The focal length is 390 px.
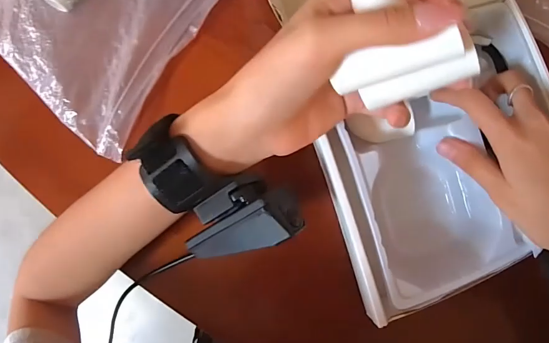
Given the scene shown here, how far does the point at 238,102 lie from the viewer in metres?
0.169

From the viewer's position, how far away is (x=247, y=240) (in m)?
0.212

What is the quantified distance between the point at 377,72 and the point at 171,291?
0.684 feet

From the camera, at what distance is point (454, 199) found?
0.849ft

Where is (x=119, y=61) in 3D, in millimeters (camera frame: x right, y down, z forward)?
(-116, -82, 264)

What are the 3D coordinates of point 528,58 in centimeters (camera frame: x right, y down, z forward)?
(18.5, -7.7, 22.3)

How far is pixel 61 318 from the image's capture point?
22.5 cm

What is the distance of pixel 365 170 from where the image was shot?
22.2cm

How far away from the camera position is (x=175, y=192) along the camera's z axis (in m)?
0.192

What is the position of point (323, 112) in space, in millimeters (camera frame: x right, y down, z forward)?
(26, -31, 199)

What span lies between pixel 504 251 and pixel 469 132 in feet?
0.266

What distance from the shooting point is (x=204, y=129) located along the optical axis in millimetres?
179

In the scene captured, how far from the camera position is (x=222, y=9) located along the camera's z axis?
10.92 inches

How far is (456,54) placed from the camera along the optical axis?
5.59 inches
